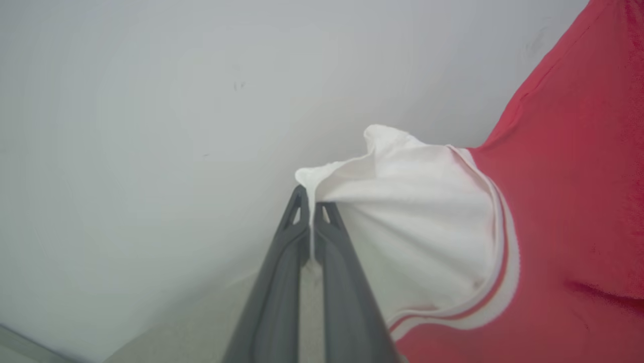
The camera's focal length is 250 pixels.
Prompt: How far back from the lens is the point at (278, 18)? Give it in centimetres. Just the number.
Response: 35.5

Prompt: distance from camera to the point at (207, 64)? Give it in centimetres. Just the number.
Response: 36.8

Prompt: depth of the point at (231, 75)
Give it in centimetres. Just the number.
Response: 37.2

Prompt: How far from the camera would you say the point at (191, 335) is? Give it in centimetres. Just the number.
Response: 35.1

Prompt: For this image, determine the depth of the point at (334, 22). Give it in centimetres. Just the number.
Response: 36.9

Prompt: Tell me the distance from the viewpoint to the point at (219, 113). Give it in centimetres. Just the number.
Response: 38.0

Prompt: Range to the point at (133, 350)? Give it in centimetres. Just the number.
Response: 35.2

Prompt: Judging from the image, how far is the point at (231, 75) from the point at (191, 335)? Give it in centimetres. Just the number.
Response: 39.0

